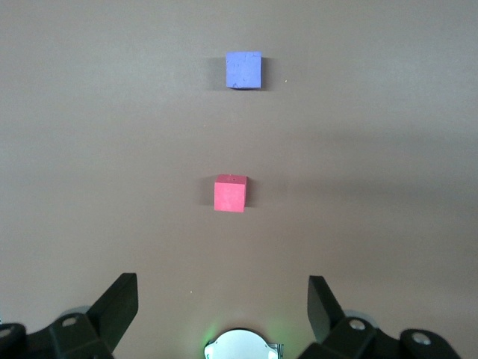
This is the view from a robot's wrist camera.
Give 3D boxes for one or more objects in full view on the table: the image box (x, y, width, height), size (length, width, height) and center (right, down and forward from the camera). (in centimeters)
pink cube: [214, 174, 33, 38], [6.7, 6.1, 5.9], [-1.5, 2.2, 60.1] cm

